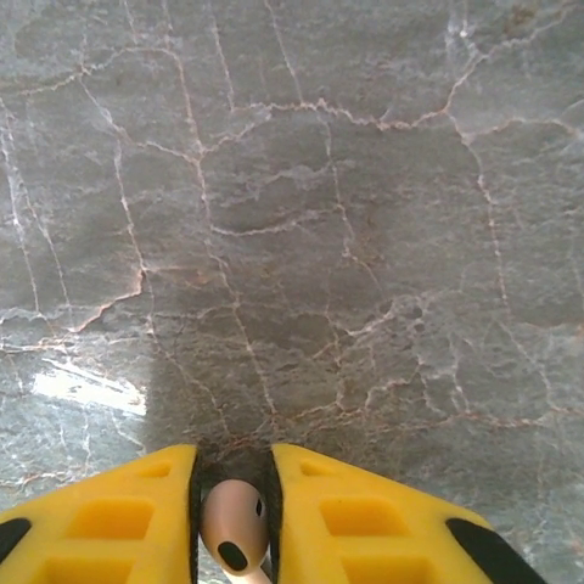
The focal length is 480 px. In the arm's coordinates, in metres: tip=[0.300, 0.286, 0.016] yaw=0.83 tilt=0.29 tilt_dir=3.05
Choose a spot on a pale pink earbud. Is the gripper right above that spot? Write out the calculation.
Pale pink earbud: at (235, 535)
Where the gripper would land: (237, 466)
Gap right in the picture ~ 0.000 m
Gap up in the picture ~ -0.008 m
Picture right, in the arm's axes = (cos(yaw), sin(yaw)) = (cos(0.83), sin(0.83)) = (0.675, 0.738)
Picture up, in the arm's axes = (-sin(yaw), cos(yaw)) = (-0.738, 0.675)
Move = gap right * picture right + gap up * picture up = 0.000 * (0.675, 0.738) + (-0.008) * (-0.738, 0.675) = (0.006, -0.005) m
New position = tip + move = (0.300, 0.286) + (0.006, -0.005) = (0.306, 0.281) m
Length of the move = sqrt(0.006**2 + (-0.005)**2) = 0.008 m
Lined up (within 0.02 m)? 0.008 < 0.02, so yes
